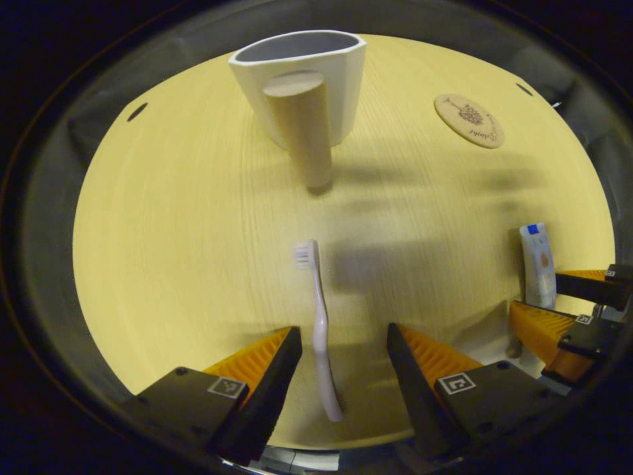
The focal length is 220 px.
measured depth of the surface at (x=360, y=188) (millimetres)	159
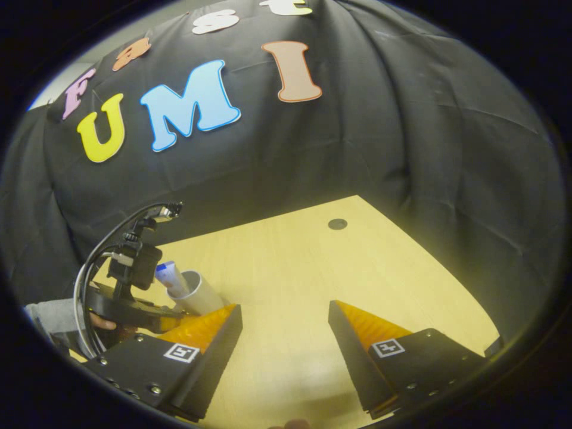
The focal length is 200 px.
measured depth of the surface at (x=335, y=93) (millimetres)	490
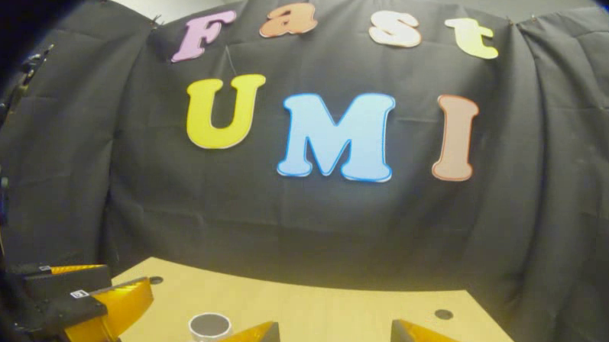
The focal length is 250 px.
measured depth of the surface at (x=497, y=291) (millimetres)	552
